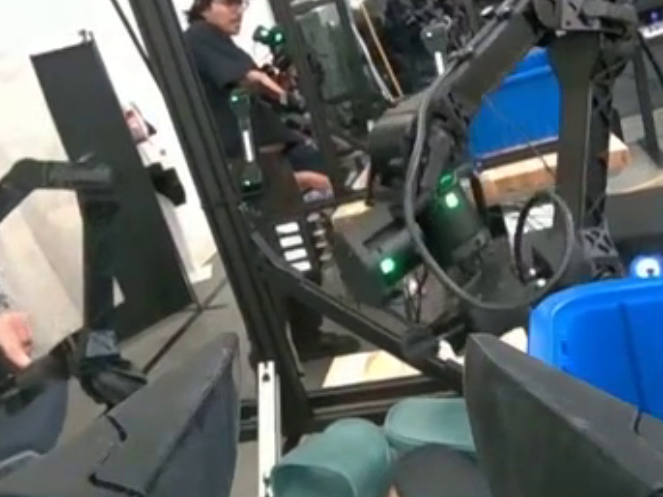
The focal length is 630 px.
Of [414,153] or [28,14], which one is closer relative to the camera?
[414,153]

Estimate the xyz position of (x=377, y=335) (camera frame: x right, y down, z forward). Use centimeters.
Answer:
(5.2, 9.9, 72.1)

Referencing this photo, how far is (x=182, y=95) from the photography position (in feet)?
2.173

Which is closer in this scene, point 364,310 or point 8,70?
point 364,310

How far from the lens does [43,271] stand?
3.281 metres

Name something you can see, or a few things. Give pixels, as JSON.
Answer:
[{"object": "person", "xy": [225, 70]}]

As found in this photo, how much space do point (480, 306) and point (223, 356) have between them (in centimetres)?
45.8

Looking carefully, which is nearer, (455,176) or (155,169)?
(455,176)

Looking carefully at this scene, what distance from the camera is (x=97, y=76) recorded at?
11.985 ft

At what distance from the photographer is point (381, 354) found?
3.036 feet

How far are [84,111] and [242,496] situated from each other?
3333 millimetres

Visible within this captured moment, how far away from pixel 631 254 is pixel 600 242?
1463mm

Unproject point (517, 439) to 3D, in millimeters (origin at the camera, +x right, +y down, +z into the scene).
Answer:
(25, 26, 88)

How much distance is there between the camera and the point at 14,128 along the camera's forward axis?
319.5 cm

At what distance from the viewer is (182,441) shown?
0.071 m

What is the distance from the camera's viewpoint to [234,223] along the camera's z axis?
27.84 inches

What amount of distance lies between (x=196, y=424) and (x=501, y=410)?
0.044m

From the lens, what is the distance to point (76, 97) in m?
3.545
